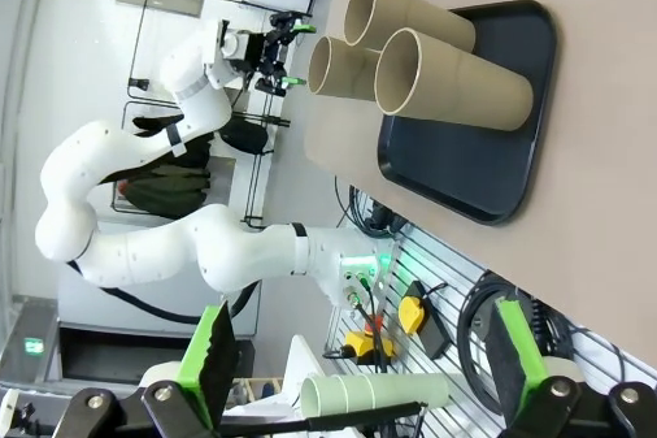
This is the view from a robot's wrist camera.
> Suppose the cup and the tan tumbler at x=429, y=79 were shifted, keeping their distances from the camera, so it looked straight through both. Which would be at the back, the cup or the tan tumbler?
The cup
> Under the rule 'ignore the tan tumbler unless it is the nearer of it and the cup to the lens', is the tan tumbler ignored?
No
